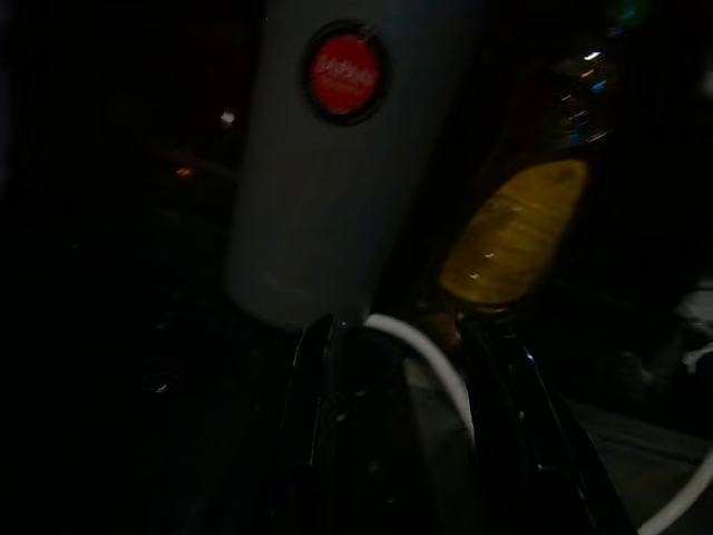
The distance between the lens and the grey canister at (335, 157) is 249 mm.
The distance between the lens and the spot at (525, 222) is 354 mm.
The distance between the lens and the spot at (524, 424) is 69 mm.
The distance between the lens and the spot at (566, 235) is 360 mm.
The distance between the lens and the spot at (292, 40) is 235 mm.
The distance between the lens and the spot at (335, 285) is 295 mm.
